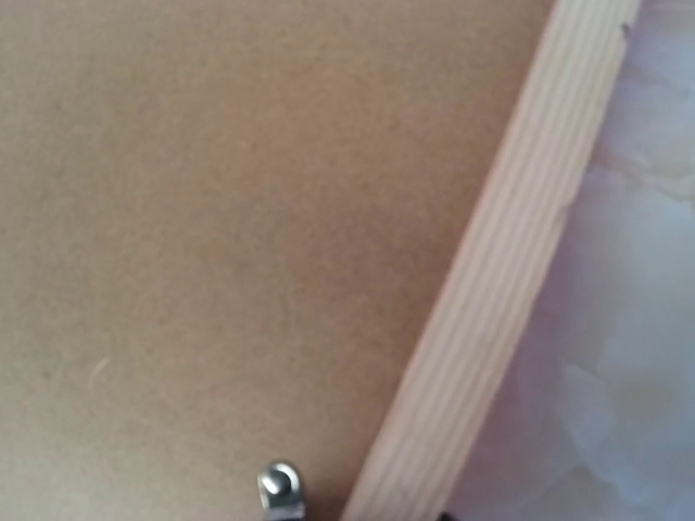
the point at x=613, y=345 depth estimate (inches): 4
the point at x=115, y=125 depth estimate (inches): 5
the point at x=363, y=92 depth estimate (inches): 4
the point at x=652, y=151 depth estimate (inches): 4
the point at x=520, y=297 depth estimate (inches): 4
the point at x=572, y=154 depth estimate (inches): 4
